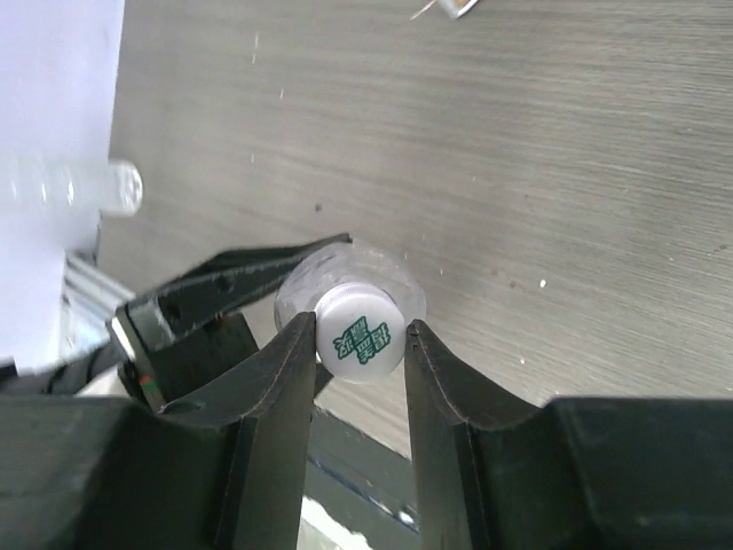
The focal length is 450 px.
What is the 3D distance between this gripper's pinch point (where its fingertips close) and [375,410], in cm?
28.8

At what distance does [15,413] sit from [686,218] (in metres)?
0.343

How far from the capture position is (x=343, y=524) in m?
0.444

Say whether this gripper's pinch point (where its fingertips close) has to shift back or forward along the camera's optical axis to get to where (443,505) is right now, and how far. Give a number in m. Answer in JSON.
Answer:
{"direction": "back", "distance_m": 0.074}

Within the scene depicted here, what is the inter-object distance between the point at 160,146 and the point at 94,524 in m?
0.587

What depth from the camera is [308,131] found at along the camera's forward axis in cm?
42.9

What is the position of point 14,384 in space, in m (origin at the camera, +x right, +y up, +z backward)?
(-0.178, -0.055, -0.223)

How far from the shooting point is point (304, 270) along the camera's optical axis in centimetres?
21.4

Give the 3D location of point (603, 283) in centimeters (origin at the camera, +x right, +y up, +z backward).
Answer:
(16.4, -0.6, -31.1)

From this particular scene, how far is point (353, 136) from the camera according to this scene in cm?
40.5

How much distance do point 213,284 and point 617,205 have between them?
26.5cm

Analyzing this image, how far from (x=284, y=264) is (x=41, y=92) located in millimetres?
555

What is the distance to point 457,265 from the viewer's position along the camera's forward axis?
0.364m

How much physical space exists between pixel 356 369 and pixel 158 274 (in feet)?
1.626

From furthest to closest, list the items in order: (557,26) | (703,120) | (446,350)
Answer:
1. (557,26)
2. (703,120)
3. (446,350)

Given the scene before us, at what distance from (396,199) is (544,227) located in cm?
12.4

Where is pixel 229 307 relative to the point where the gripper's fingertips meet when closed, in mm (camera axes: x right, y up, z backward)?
(-61, 3, -57)

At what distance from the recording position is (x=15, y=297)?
63.2cm

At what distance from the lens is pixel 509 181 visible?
0.338 meters

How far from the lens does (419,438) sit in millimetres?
108

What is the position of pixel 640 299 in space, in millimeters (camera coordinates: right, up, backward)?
(184, -17, -300)

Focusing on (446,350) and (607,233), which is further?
(607,233)

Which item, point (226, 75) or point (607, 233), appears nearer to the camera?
point (607, 233)

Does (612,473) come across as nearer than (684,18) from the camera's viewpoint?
Yes

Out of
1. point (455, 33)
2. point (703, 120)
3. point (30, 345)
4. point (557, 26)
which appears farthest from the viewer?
point (30, 345)

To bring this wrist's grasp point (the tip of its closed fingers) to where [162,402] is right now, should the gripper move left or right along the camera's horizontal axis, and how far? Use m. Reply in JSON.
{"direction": "left", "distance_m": 0.081}

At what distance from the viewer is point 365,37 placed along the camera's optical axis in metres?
0.390
